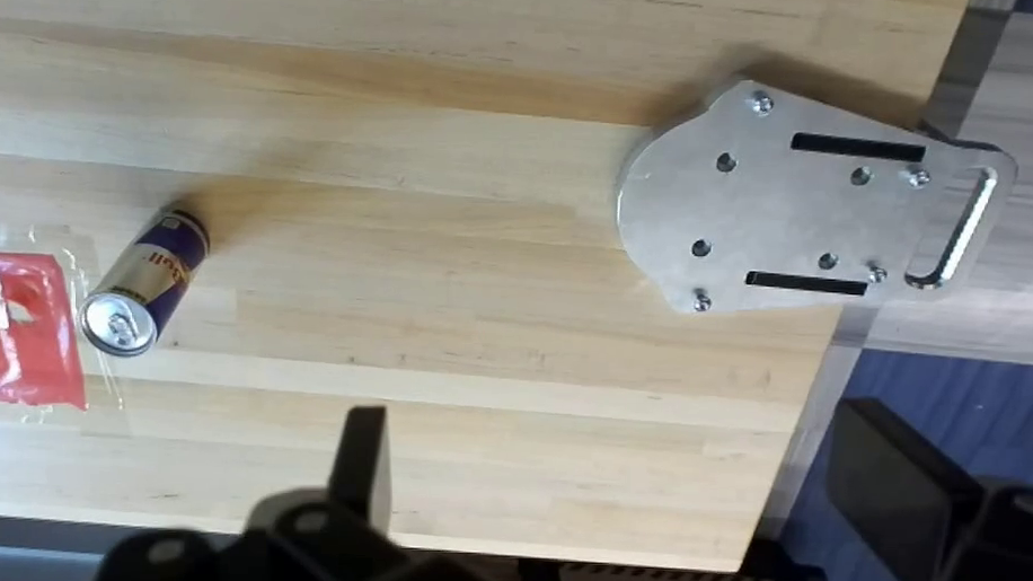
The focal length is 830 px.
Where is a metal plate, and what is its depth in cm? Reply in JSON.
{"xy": [775, 209], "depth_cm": 61.8}
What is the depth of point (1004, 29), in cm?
128.3
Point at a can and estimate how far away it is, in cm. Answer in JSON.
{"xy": [150, 279], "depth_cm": 54.4}
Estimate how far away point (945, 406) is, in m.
1.473
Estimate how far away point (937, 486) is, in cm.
12.7
